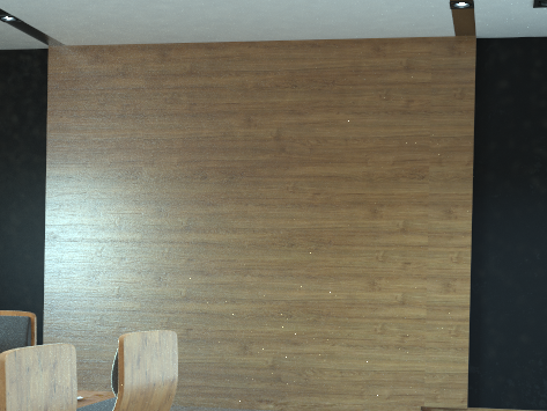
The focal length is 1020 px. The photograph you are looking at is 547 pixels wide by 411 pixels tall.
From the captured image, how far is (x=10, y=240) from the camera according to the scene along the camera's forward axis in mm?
11040

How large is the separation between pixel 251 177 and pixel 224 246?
741 mm

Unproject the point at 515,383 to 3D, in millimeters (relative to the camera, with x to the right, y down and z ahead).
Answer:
(2353, 1730, 9817)

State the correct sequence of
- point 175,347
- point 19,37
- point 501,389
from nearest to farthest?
point 175,347
point 501,389
point 19,37

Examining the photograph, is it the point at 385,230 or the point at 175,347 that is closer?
the point at 175,347

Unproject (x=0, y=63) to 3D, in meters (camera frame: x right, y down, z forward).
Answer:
(-2.92, -1.51, 11.22)

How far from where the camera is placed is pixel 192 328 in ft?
34.2

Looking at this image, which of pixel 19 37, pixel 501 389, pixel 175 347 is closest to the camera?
pixel 175 347

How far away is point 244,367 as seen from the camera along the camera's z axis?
10296mm

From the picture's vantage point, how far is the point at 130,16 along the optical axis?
9703mm

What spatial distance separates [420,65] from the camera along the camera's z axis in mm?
10161

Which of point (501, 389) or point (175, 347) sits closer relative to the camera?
point (175, 347)

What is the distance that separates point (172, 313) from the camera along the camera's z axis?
10.5 m

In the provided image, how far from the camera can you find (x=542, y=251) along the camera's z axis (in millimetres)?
9862

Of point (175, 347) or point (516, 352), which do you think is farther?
point (516, 352)

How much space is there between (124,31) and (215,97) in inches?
43.5

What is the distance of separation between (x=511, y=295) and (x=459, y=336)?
64cm

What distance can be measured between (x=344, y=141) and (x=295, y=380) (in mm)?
2427

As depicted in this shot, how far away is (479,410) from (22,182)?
210 inches

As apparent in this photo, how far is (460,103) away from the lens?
1005cm

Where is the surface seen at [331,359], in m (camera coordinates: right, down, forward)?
(0.58, 1.53, 10.11)

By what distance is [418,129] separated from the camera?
10116mm

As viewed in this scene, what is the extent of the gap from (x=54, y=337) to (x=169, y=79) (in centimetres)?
294
